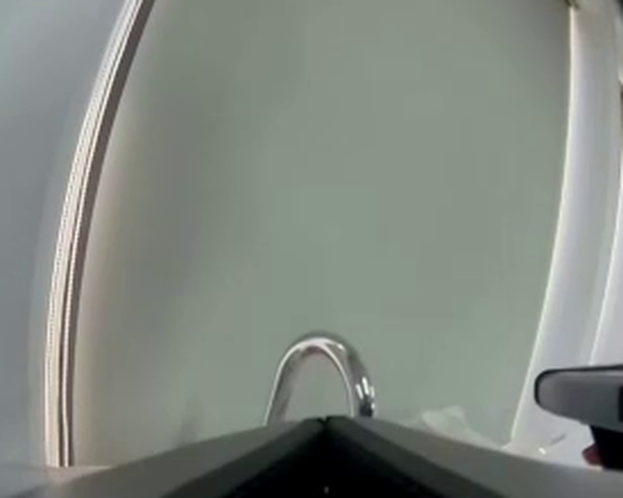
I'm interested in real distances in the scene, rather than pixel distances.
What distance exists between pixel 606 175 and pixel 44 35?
1.69 meters

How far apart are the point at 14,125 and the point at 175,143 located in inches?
8.87

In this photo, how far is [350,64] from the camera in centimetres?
59.8

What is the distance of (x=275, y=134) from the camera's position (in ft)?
1.75

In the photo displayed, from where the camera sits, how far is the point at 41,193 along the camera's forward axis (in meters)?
0.27

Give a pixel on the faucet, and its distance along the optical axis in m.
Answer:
(322, 347), 0.299 m

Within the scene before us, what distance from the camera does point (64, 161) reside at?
0.28m

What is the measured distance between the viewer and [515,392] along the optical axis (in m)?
1.15

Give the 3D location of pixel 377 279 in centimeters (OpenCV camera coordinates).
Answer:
(13.2, 6.1, 67.4)

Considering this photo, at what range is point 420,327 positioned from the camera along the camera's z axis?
0.77 meters

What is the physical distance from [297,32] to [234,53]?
13.0 cm

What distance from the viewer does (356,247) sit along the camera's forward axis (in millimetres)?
640

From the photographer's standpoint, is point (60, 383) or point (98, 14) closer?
point (98, 14)

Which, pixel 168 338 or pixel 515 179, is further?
pixel 515 179

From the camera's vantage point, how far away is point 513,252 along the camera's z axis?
0.98 meters

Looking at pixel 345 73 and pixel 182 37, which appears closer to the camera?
pixel 182 37

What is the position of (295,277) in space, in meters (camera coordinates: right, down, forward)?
(-0.027, 0.048, 0.575)

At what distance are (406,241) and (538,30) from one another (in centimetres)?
109.0
